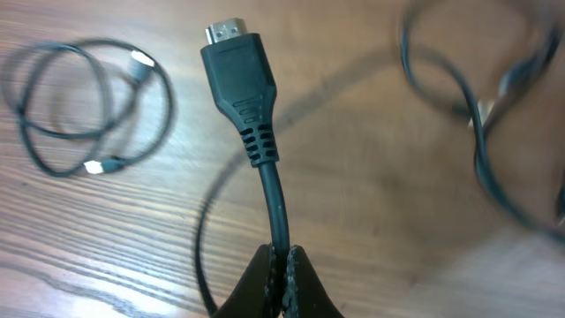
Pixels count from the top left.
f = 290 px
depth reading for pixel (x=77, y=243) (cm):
30.2
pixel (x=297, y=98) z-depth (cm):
29.7
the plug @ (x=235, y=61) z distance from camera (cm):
9.4
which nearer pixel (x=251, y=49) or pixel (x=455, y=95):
pixel (x=251, y=49)
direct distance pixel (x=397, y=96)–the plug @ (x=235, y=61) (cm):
23.8
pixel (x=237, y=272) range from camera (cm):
28.8
